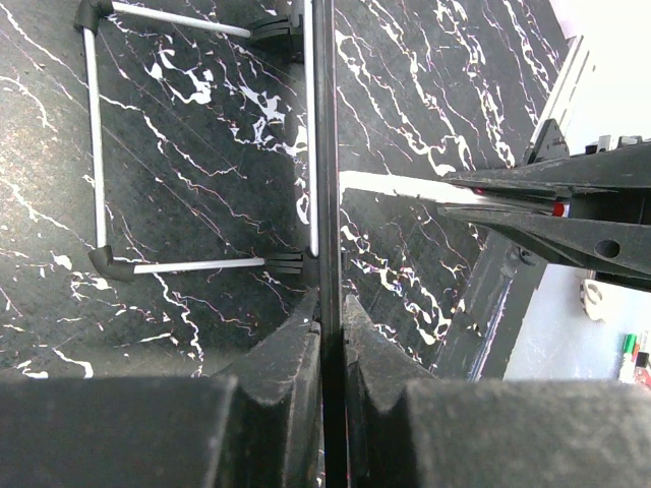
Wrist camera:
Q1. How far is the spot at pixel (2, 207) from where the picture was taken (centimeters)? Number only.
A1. 21.8

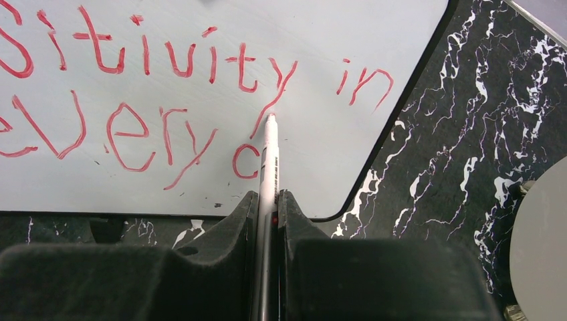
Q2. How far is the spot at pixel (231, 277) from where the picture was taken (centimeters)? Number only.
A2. 6.6

